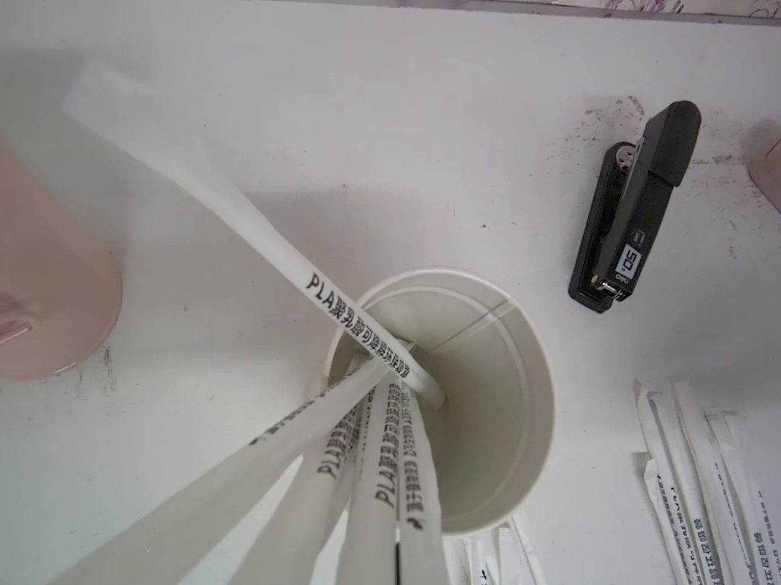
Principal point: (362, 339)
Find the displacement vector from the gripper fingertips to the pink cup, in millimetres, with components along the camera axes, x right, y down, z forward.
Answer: (-139, -60, 67)
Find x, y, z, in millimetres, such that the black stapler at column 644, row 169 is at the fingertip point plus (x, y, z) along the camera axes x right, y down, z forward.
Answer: (207, -165, 193)
